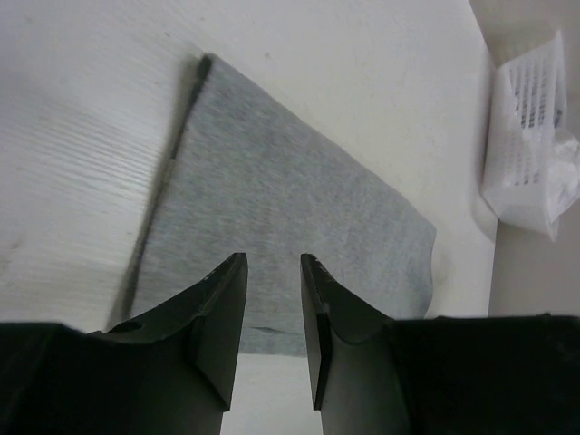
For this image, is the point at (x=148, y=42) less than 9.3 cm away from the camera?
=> no
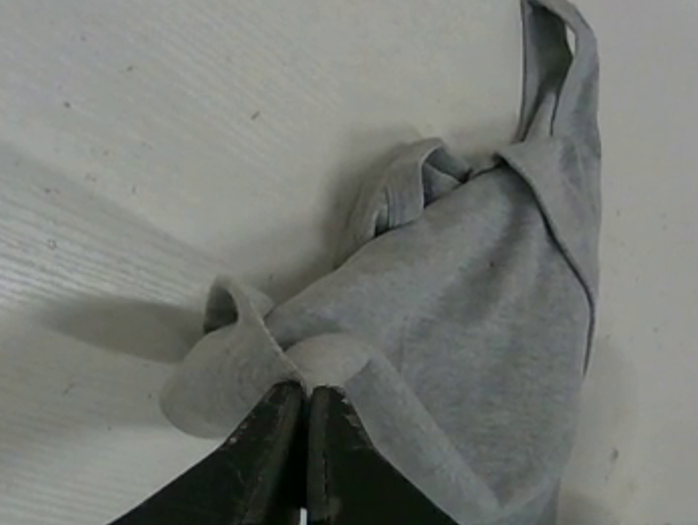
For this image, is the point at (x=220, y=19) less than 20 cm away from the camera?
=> no
